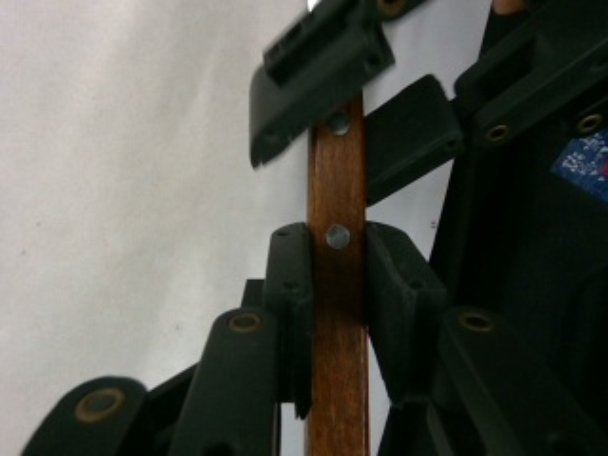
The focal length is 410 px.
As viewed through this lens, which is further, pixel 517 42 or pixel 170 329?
pixel 170 329

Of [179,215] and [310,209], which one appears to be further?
[179,215]

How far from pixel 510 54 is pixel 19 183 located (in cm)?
15.1

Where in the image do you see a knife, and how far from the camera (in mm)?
[337,314], 88 mm

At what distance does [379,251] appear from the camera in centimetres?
8.2

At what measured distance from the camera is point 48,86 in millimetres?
137

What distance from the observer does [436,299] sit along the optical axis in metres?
0.07

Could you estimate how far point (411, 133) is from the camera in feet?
0.35

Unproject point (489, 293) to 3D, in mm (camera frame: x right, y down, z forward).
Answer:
(97, 34, 215)

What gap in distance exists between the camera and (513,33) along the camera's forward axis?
0.10m

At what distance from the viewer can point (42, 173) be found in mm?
136

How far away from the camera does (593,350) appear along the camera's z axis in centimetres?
20.8

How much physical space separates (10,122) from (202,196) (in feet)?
0.22

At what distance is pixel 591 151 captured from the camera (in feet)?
0.72

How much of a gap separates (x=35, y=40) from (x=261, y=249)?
104 millimetres

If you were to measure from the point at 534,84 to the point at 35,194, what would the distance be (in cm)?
15.0

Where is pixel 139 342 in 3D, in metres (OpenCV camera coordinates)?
(-0.057, 0.040, 0.142)
